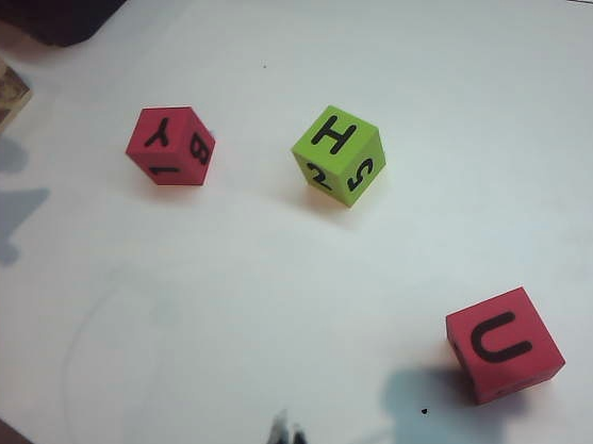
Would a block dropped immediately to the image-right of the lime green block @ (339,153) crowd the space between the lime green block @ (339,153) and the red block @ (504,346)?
yes
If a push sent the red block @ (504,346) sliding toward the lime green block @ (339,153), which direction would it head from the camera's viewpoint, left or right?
left
